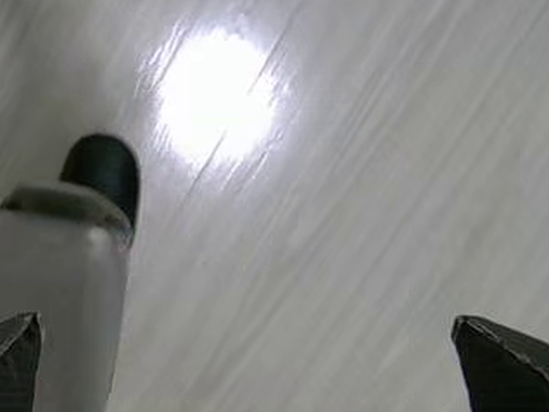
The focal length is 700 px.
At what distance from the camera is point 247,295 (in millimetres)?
613

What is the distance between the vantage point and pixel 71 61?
56.0 cm

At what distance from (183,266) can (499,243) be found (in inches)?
10.88

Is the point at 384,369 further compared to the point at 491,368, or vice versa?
the point at 384,369

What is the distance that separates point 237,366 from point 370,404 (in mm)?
127

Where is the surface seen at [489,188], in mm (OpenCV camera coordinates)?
(183, -14, 628)

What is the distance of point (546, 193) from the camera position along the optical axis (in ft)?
2.083

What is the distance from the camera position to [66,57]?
1.833ft

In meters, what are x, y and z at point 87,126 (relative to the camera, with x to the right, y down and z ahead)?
(-0.155, -0.066, 0.572)

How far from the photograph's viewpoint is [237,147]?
592 millimetres

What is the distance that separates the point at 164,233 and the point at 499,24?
325mm

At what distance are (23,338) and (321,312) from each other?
20.98 inches

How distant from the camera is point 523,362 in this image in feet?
0.312

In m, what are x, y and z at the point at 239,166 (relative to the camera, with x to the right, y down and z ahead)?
(-0.030, -0.033, 0.595)

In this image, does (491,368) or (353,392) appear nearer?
(491,368)

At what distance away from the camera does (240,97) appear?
58.6 centimetres

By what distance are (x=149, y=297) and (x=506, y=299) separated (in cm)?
31.6

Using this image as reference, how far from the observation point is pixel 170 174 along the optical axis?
23.16 inches

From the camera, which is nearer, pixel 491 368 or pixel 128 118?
pixel 491 368

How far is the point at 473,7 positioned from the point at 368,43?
89 millimetres

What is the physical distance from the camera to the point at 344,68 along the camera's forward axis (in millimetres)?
596
